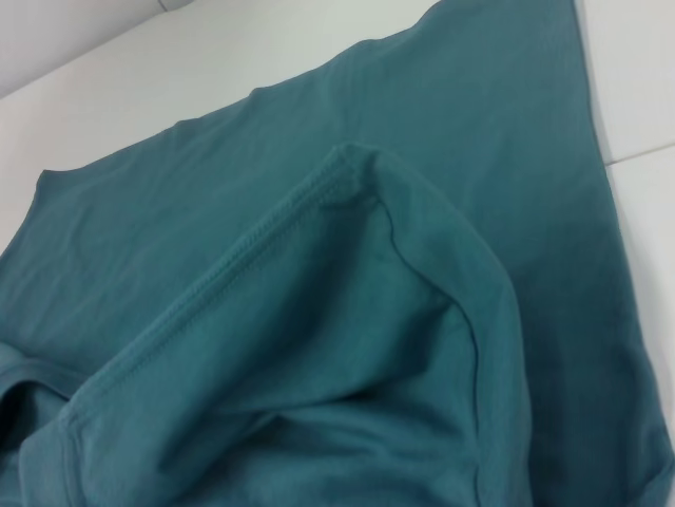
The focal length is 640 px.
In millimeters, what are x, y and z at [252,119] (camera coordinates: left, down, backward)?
(77, -116, -540)

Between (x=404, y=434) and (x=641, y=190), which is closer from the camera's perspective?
(x=404, y=434)

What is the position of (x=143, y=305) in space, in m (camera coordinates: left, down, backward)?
(0.133, 0.033, -0.429)

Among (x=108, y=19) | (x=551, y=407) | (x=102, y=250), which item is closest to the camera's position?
(x=551, y=407)

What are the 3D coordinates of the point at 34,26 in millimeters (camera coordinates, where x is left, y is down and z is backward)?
(450, -335, -940)

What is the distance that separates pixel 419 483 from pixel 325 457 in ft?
0.148

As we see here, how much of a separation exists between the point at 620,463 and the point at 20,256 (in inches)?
20.97

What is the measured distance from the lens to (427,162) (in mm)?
383

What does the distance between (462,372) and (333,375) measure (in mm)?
58

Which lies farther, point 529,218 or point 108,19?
point 108,19

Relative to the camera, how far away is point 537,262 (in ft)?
0.962

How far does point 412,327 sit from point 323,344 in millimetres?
42

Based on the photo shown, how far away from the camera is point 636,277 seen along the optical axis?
0.265 meters

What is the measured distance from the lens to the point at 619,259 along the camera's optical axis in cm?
27.5

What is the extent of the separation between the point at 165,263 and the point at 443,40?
25.7 centimetres

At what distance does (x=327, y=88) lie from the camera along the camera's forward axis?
51.3 centimetres

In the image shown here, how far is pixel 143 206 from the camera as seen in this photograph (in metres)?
0.531

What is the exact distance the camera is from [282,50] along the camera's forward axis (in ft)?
2.038

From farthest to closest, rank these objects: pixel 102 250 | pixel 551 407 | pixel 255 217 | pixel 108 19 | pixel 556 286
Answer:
1. pixel 108 19
2. pixel 102 250
3. pixel 255 217
4. pixel 556 286
5. pixel 551 407

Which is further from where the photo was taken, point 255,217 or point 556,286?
point 255,217

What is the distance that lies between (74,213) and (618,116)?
0.466 metres

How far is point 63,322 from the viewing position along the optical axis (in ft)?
1.522

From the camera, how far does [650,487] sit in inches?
8.43
